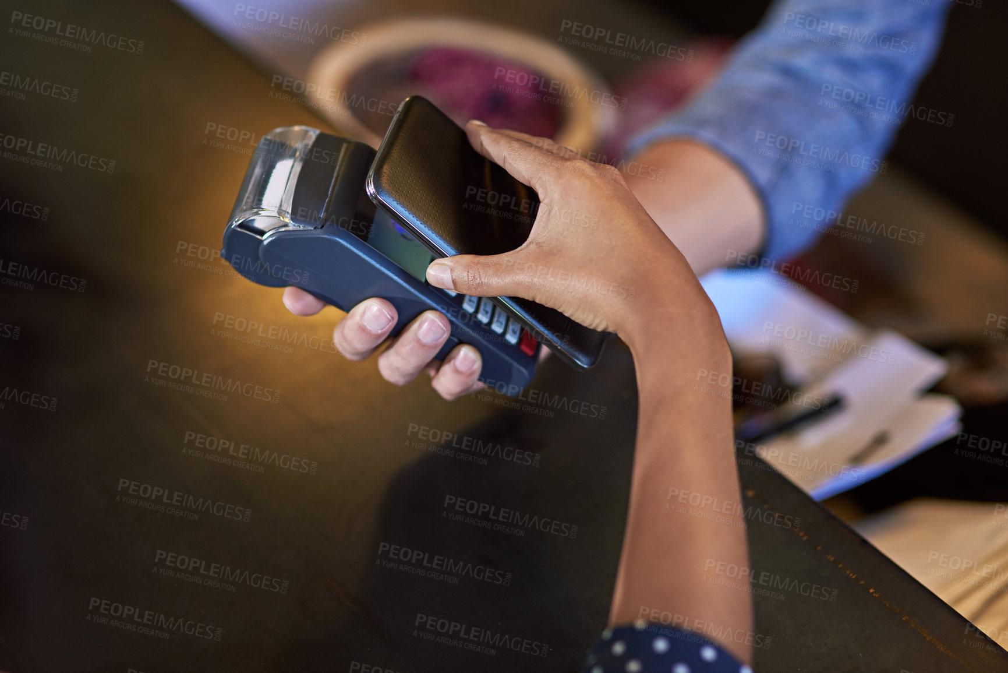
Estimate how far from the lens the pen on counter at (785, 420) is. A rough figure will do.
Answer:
Approximately 0.76 m
